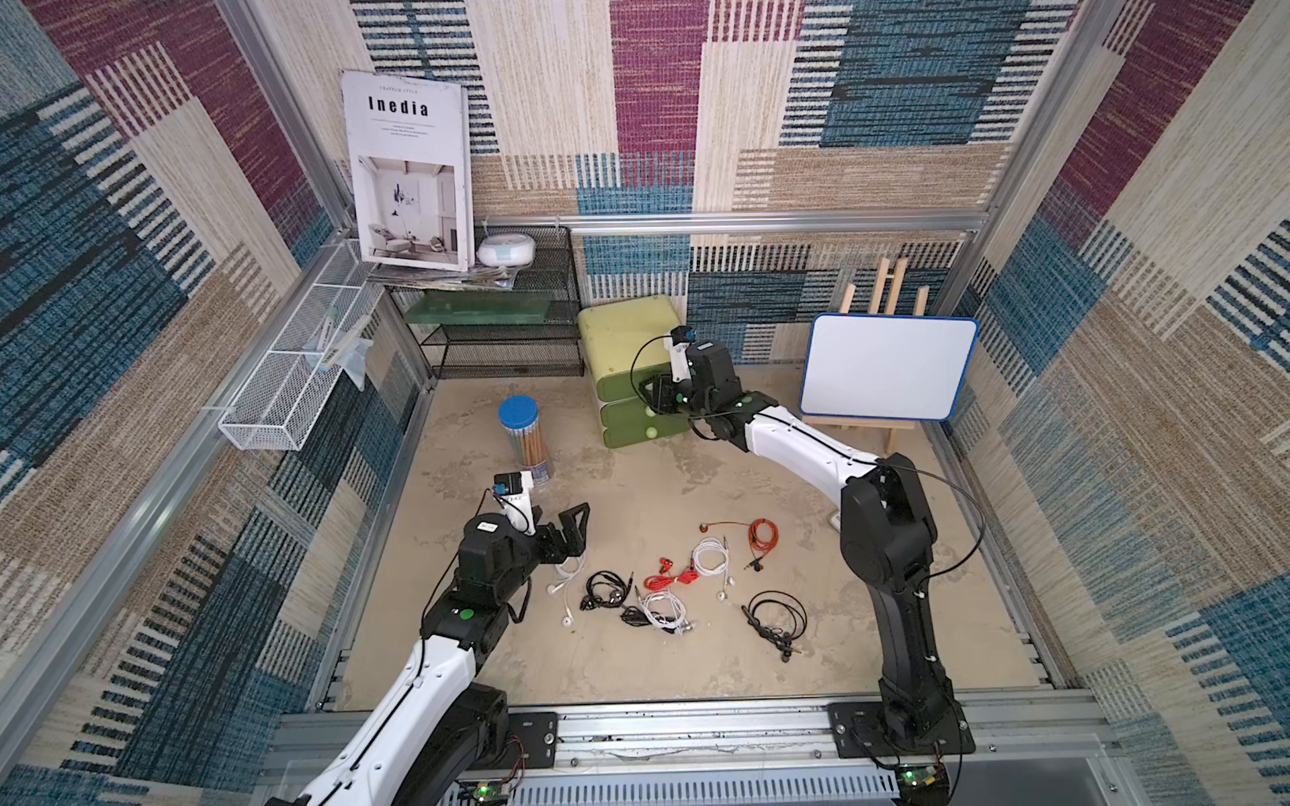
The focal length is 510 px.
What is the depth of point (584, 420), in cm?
117.1
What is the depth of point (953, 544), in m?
0.948
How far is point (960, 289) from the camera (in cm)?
107.6
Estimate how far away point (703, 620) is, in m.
0.865
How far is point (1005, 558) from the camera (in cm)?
97.5
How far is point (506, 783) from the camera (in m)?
0.719
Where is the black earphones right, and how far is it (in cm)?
(780, 616), 86.5 cm
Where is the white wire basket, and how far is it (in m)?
(278, 399), 0.723 m
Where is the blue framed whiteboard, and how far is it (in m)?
(914, 368), 0.976 m
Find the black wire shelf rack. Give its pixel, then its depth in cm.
(528, 330), 118.0 cm
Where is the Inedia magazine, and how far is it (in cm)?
(408, 222), 82.3 cm
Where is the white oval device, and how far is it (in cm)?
(504, 250), 87.9 cm
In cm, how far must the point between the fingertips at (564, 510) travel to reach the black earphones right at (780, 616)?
40.9
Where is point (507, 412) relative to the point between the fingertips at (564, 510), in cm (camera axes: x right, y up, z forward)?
-11.2, 16.0, 7.2
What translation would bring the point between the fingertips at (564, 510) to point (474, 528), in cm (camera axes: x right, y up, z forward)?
-7.6, 1.4, -19.9
